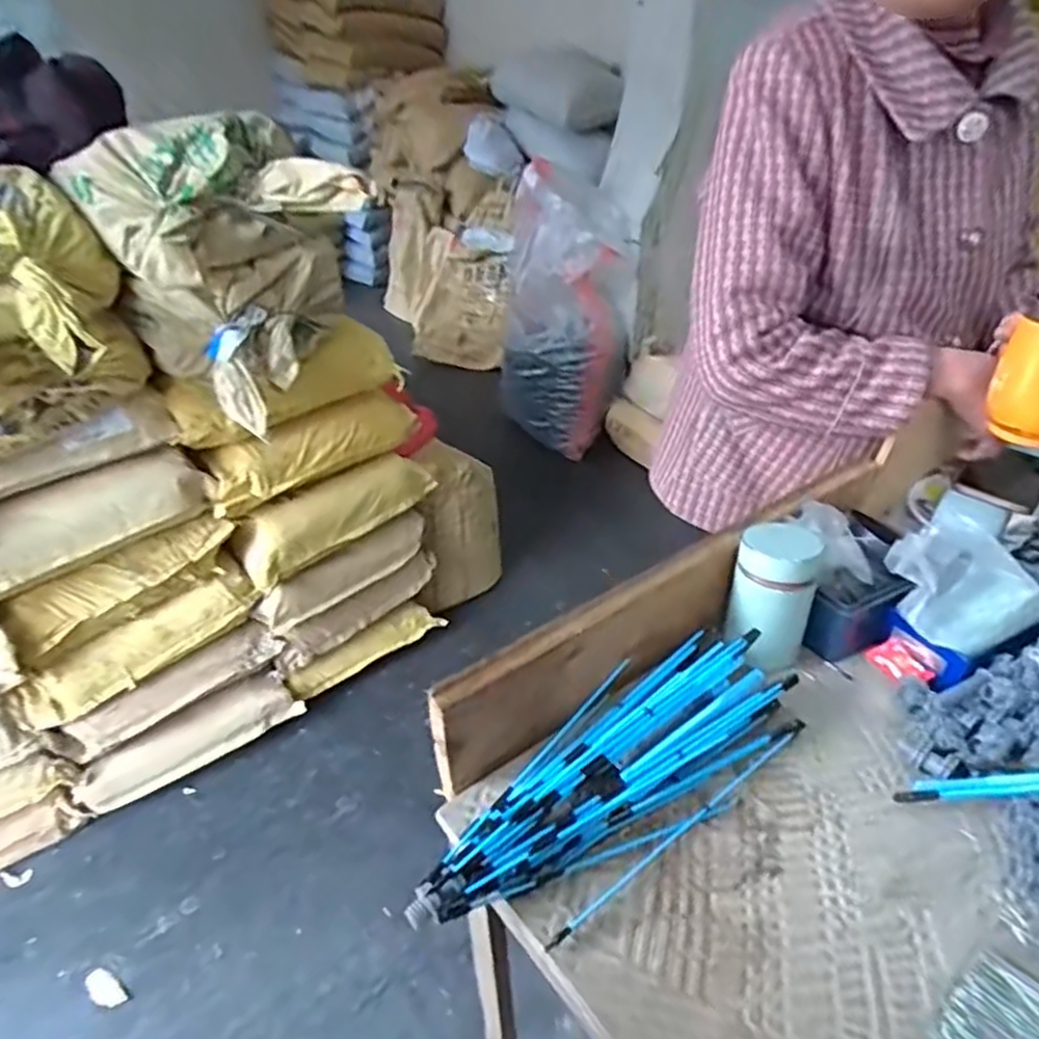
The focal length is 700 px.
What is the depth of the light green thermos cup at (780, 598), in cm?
60.1
